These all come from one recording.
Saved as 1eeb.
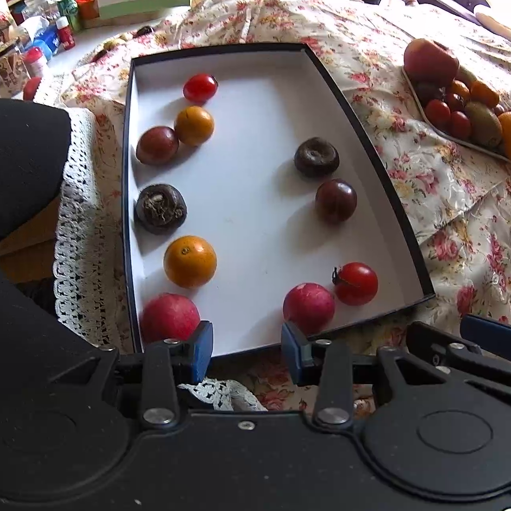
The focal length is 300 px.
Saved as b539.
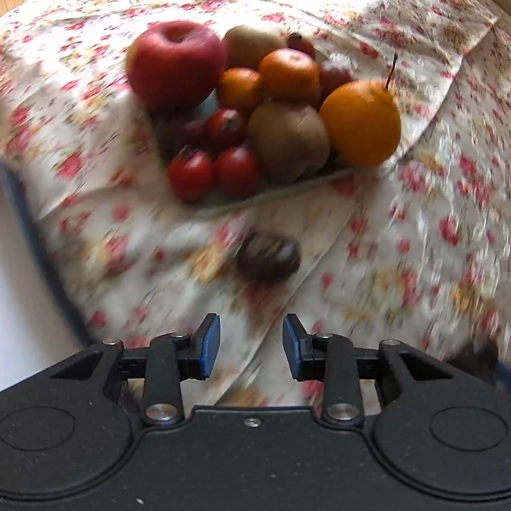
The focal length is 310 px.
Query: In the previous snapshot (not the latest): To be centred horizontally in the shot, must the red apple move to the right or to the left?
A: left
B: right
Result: A
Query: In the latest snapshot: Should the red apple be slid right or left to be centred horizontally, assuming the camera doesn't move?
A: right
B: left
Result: A
